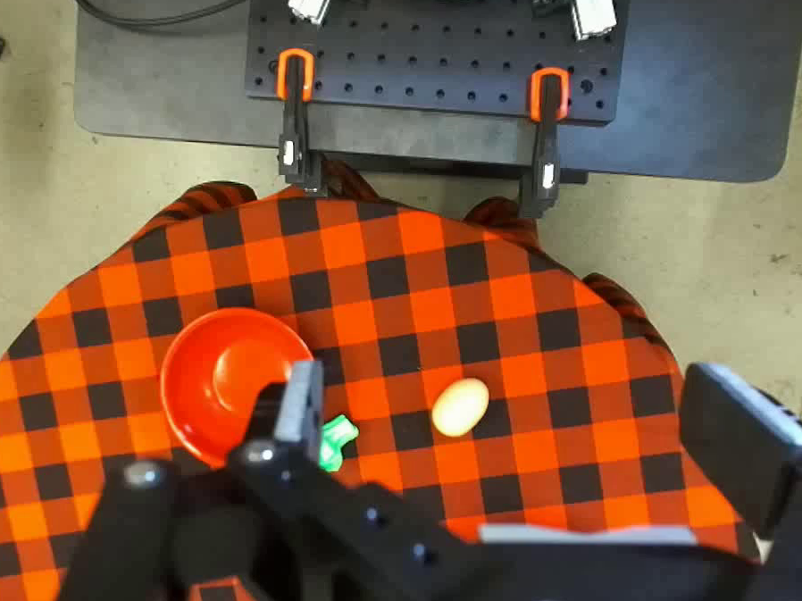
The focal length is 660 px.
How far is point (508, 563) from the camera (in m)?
0.085
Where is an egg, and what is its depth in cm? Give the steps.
Location: (463, 401)
Endpoints: (437, 429), (483, 383)
Size in the image = sqrt((483 - 437)^2 + (429 - 383)^2) = 65 px
Real size ≈ 6.7 cm
Depth = focal length * real size / size in the image = 660 * 6.7 / 65 = 68.0 cm
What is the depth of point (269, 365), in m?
0.701
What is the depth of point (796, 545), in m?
0.088
